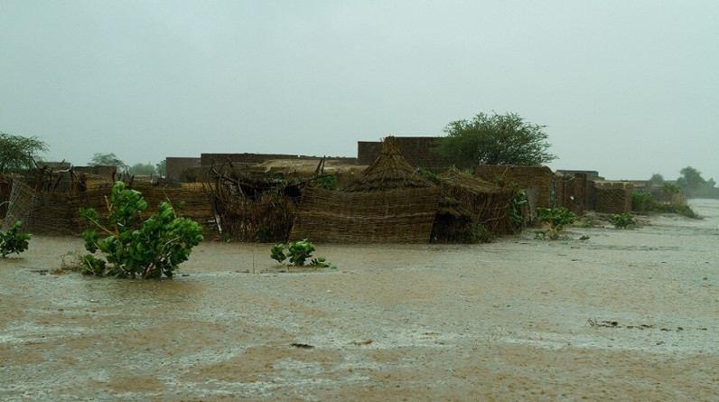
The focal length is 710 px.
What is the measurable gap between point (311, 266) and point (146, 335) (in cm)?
454

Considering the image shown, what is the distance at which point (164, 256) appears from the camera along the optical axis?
26.0 feet

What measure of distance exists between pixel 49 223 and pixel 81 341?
10708 mm

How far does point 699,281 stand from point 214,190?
31.9 ft

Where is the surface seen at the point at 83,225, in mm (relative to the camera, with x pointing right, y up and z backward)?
(-5639, -498, -14570)

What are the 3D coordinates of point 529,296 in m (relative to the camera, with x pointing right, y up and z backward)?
(1.76, -0.99, -7.37)

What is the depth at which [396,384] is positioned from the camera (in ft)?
13.6

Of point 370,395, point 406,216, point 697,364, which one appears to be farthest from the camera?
point 406,216

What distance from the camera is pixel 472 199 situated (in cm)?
1541

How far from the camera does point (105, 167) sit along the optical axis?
1136 inches

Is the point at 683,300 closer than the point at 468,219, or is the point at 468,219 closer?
the point at 683,300

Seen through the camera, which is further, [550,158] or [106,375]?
[550,158]

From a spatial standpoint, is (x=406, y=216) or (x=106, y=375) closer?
(x=106, y=375)

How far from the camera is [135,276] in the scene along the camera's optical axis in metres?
8.02

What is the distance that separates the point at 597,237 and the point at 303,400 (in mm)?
14559

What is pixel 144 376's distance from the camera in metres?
4.22

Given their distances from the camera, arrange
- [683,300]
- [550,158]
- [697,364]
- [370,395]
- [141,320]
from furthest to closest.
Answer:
[550,158] > [683,300] > [141,320] > [697,364] > [370,395]

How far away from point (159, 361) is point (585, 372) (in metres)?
2.69

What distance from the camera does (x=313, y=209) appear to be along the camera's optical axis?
13.7 metres

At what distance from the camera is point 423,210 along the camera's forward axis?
45.9ft

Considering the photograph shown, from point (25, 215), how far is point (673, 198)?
122ft

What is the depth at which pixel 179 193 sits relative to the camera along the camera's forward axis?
47.9ft

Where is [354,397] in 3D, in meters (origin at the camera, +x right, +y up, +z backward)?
(-0.03, -1.08, -3.92)
